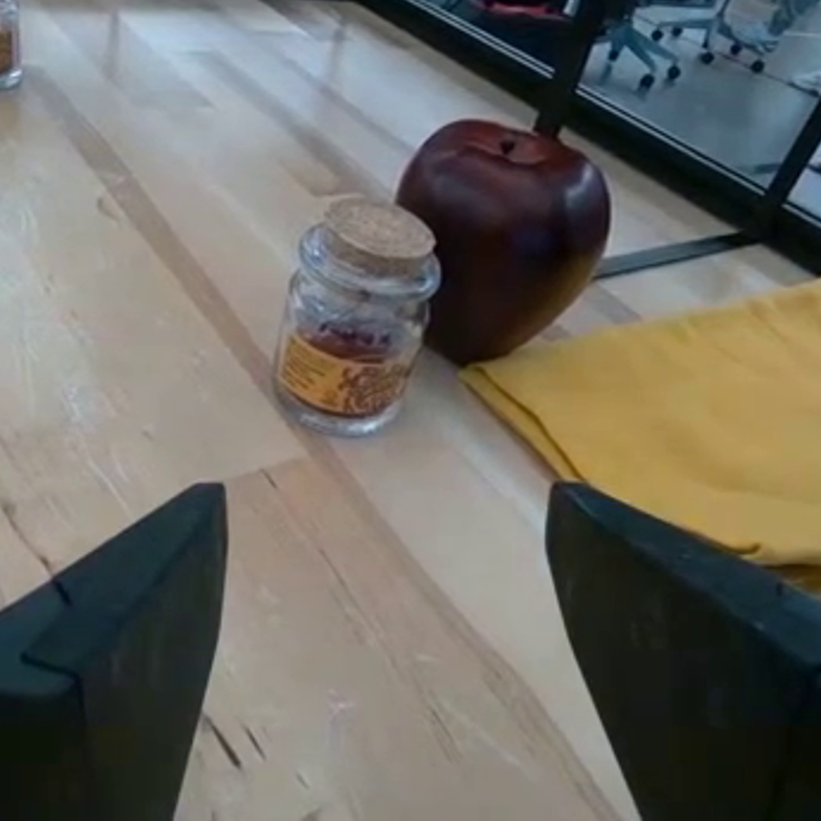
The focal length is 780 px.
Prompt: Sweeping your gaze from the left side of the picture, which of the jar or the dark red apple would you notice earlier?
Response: the jar

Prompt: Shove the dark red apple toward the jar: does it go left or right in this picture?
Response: left

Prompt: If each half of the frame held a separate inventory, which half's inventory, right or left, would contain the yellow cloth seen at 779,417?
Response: right

